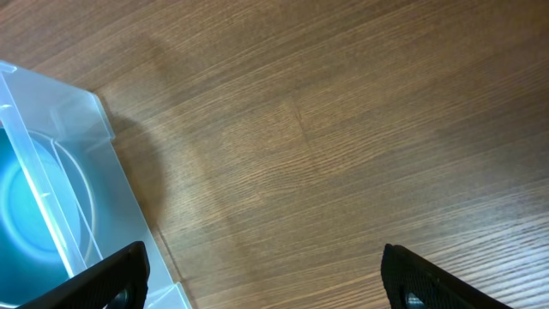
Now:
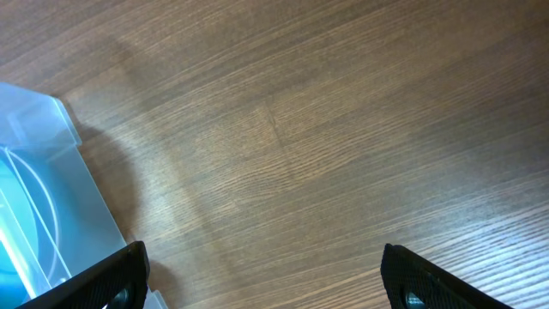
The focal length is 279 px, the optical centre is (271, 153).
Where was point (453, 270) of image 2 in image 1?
[480, 270]
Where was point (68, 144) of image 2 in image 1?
[102, 138]
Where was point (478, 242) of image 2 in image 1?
[507, 241]
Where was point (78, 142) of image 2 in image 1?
[111, 136]
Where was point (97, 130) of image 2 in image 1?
[129, 122]
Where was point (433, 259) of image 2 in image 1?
[459, 257]
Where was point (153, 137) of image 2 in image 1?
[182, 130]
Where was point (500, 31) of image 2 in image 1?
[536, 25]
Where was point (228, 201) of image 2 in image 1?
[253, 193]
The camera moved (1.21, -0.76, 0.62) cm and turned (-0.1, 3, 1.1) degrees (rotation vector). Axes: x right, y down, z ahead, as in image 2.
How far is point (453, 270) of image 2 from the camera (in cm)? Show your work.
In image 1: (480, 270)
Lens distortion: small
Without the rotation = (480, 270) rotated by (0.1, -3, -1.1) degrees = (460, 261)
Shift in y = 261 - 270 = -9 px, too small to triangulate
Depth ≈ 29.8 cm
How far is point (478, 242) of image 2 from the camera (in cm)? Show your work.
In image 1: (507, 241)
Lens distortion: small
Without the rotation = (507, 241) rotated by (0.1, -3, -1.1) degrees = (484, 233)
Shift in y = 233 - 242 = -9 px, too small to triangulate
Depth ≈ 29.4 cm
